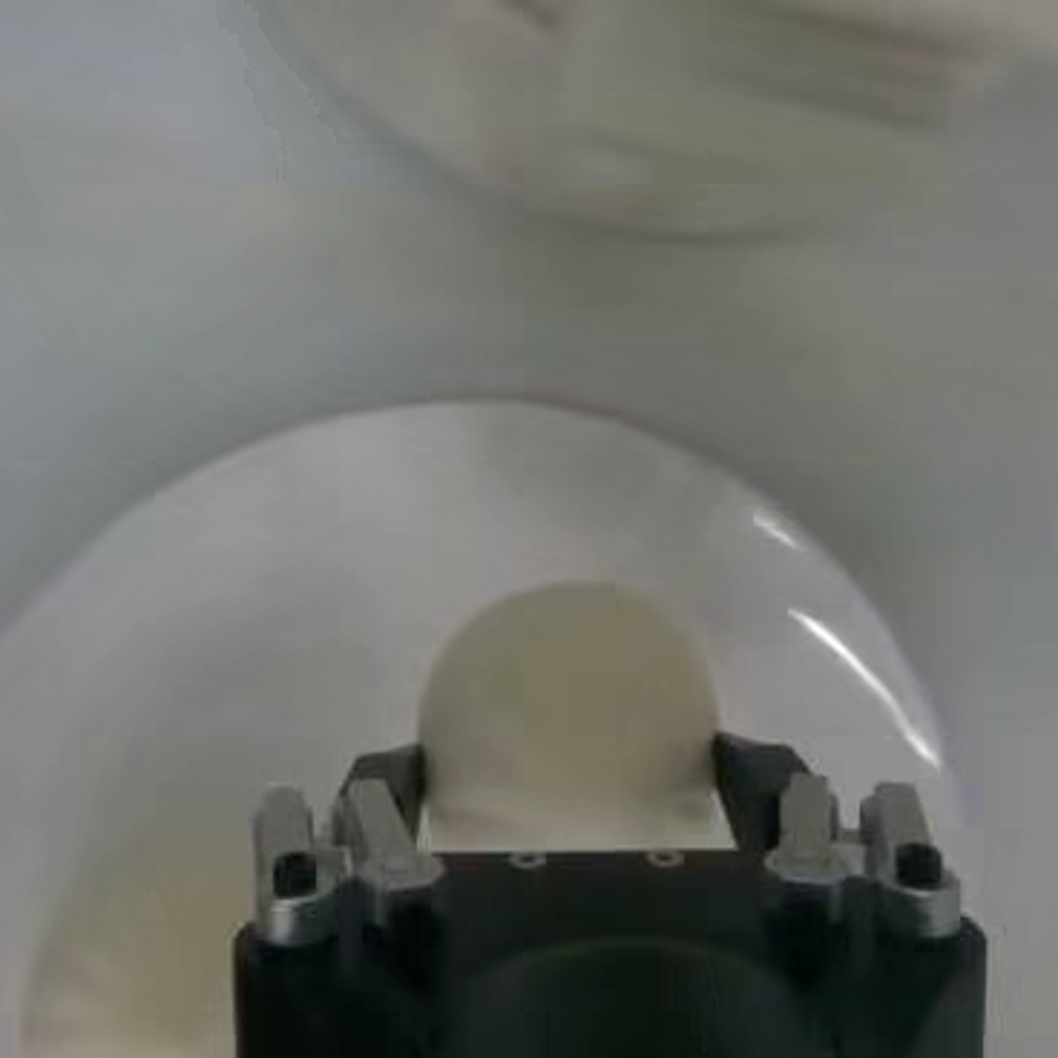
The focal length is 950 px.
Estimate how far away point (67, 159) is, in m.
0.264
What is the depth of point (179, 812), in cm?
25.7
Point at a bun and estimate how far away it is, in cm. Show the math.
Pixel: (567, 691)
Edge pixels: (418, 718), (717, 718)
Span in pixels = 717 - 418 = 299 px
Real span ~ 7.1 cm
Depth = focal length * real span / span in pixels = 950 * 7.1 / 299 = 22.6 cm
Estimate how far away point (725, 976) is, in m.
0.134
